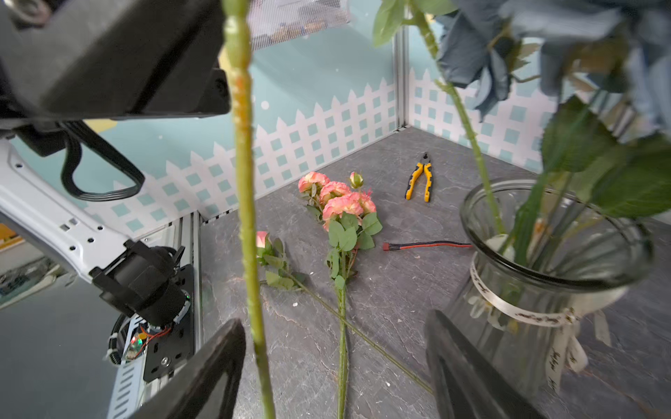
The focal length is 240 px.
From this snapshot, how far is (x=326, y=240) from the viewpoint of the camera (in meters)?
0.49

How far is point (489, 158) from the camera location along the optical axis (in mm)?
576

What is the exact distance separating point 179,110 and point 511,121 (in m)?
0.68

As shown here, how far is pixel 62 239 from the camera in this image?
0.30 metres

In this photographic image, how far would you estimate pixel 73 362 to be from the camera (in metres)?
0.40

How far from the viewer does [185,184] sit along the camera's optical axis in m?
0.63

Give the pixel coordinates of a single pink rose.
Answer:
(262,239)

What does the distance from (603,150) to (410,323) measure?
10.86 inches

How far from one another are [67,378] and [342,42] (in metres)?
0.87

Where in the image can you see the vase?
(545, 290)

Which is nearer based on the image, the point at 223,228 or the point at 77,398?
the point at 77,398

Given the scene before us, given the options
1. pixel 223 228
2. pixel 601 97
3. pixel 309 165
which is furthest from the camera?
pixel 309 165

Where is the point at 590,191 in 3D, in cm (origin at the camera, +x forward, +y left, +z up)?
(15.3, -17.0, 0.7)

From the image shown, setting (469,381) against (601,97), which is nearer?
(469,381)

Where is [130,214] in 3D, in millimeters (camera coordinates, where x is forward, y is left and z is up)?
(608, 519, -27)

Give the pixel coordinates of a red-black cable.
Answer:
[433, 243]

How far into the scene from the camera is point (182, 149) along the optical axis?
1.951 feet

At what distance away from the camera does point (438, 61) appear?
158mm

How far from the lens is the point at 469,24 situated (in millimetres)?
146

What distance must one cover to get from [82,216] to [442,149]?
747mm
